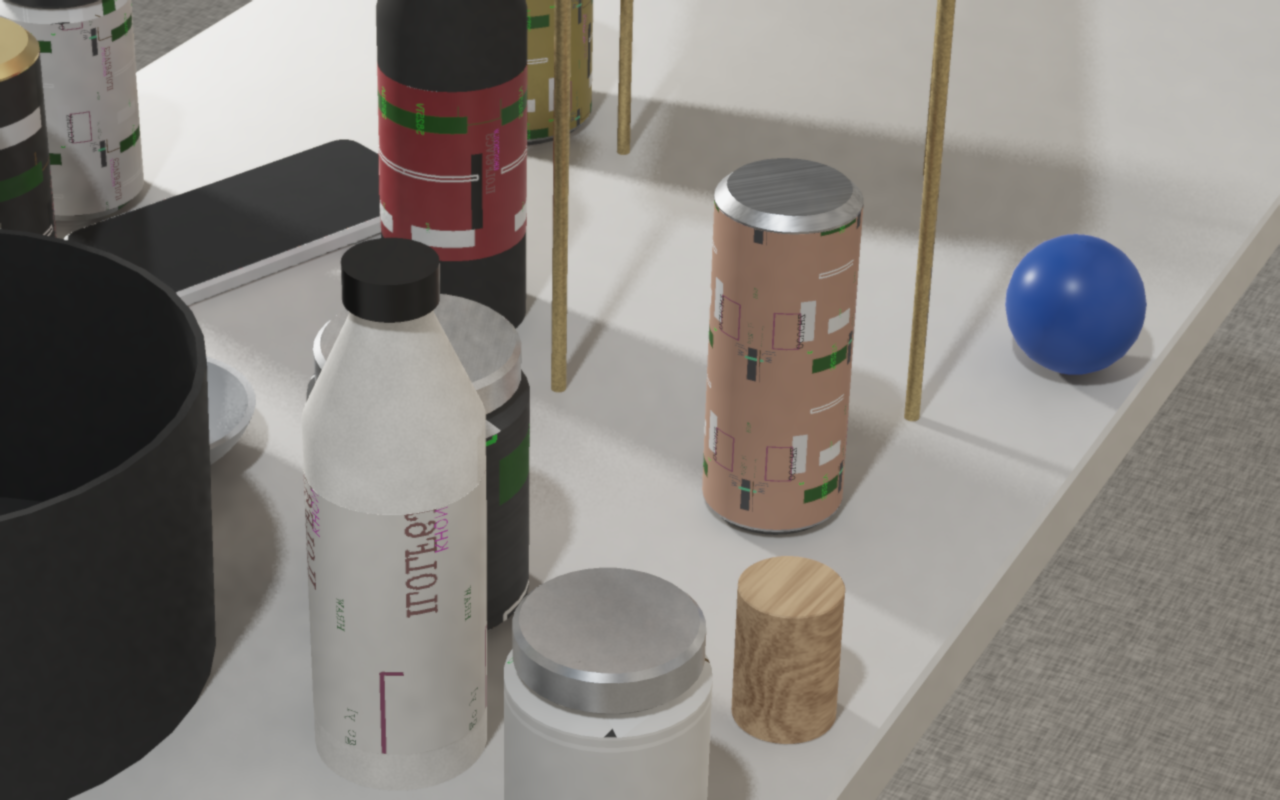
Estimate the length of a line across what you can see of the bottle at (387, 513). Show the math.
True size ≈ 5.6 cm
Edge pixels: (305, 514), (485, 513)
Size in the image = √((485 − 305)² + (514 − 513)²) = 180 px
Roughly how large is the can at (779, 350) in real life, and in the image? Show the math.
True size ≈ 14.0 cm
Edge pixels: (768, 533), (791, 158)
Size in the image = √((791 − 768)² + (533 − 158)²) = 376 px
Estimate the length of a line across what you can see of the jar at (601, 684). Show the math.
True size ≈ 6.2 cm
Edge pixels: (504, 684), (711, 684)
Size in the image = 711 − 504 = 207 px
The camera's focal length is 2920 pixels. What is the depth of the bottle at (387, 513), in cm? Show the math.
Distance from the camera = focal length × true size / size in the image = 2920 × 5.6 / 180 = 90.8 cm
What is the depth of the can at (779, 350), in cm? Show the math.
Distance from the camera = focal length × true size / size in the image = 2920 × 14.0 / 376 = 108.7 cm
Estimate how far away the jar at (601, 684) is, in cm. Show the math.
Distance from the camera = focal length × true size / size in the image = 2920 × 6.2 / 207 = 87.5 cm
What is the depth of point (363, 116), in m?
1.382
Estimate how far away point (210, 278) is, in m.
1.228
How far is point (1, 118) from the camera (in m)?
1.143
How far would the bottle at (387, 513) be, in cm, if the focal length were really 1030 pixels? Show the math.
Distance from the camera = focal length × true size / size in the image = 1030 × 5.6 / 180 = 32.0 cm
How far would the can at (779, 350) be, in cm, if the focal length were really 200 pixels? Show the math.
Distance from the camera = focal length × true size / size in the image = 200 × 14.0 / 376 = 7.4 cm
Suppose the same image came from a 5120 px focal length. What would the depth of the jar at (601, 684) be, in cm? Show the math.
Distance from the camera = focal length × true size / size in the image = 5120 × 6.2 / 207 = 153.4 cm
